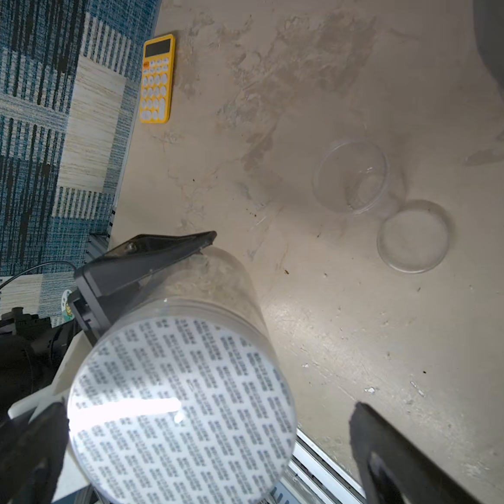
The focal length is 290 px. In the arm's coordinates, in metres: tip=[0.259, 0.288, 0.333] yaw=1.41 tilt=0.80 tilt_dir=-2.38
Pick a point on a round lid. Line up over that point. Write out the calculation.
Round lid: at (412, 242)
Where the gripper would land: (224, 414)
Offset right in the image ≈ 0.025 m
Offset up in the image ≈ 0.065 m
Image right, in the arm's axes = (cos(yaw), sin(yaw)) = (cos(1.41), sin(1.41)) = (0.160, 0.987)
Image up, in the arm's axes = (-sin(yaw), cos(yaw)) = (-0.987, 0.160)
Move = offset right * image right + offset up * image up = 0.025 * (0.160, 0.987) + 0.065 * (-0.987, 0.160) = (-0.060, 0.035) m
Target = tip + move = (0.259, 0.288) + (-0.060, 0.035) = (0.199, 0.323) m
Distance to move = sqrt((-0.060)^2 + 0.035^2) = 0.069 m
Lined up before moving (within 0.02 m)? 0.069 >= 0.02, so no
